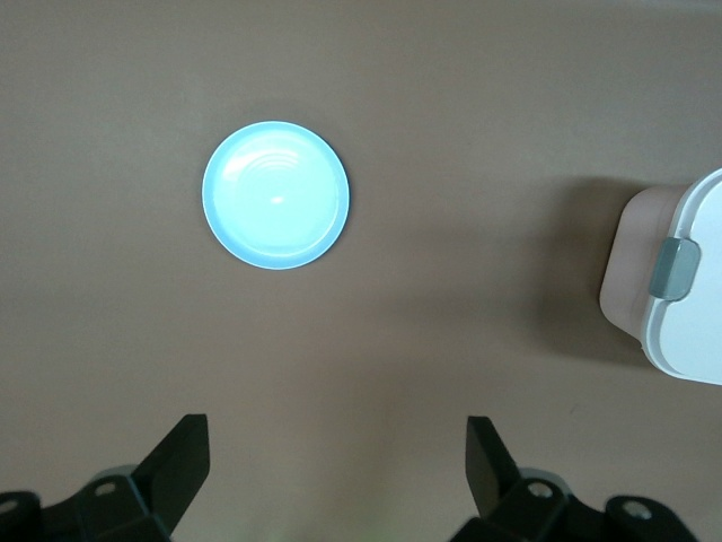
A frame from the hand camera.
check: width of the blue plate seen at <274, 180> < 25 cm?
yes
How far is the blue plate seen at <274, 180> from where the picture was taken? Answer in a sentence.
Relative to the camera, the blue plate seen at <274, 180> sits at a depth of 56.1 cm.
